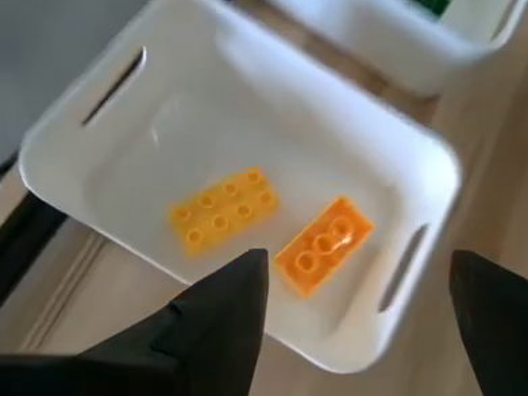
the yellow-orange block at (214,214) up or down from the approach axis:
down
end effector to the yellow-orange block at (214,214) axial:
148mm
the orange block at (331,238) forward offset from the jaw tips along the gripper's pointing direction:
152mm
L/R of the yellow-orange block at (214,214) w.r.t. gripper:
left
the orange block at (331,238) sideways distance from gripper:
8mm to the left
